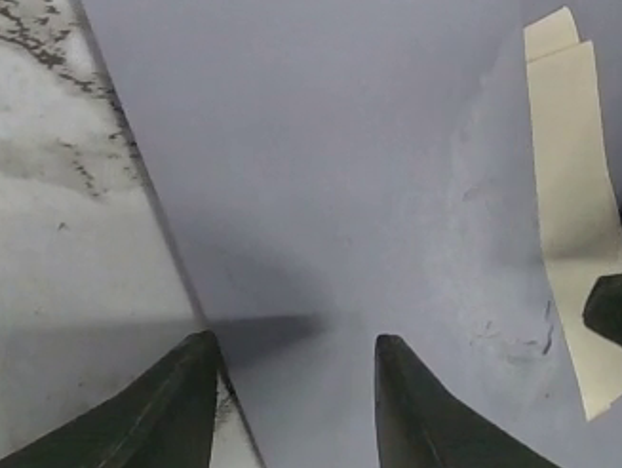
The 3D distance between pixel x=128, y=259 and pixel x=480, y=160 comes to 8 centimetres.
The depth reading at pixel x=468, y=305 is 18 centimetres.
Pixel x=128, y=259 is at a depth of 14 centimetres.
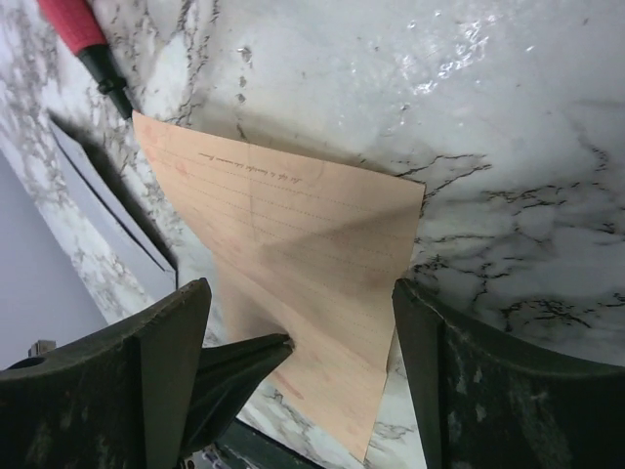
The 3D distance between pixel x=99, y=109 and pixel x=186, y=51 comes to 15 centimetres.
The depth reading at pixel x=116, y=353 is 8 centimetres.
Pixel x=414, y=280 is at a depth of 15 centimetres.
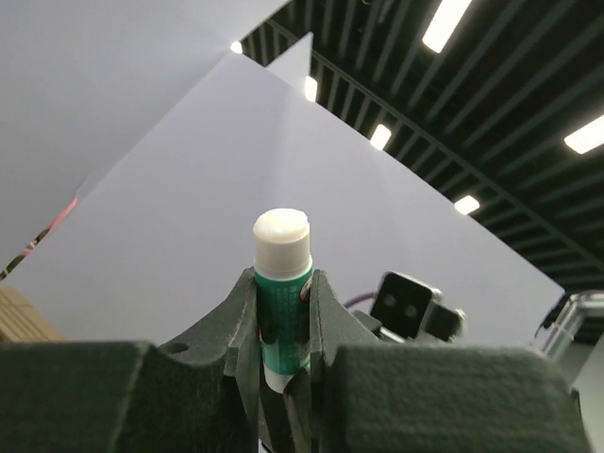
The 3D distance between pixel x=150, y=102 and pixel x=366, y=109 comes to 236 centimetres.
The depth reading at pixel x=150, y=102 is 85 centimetres.
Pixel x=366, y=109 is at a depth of 295 centimetres.
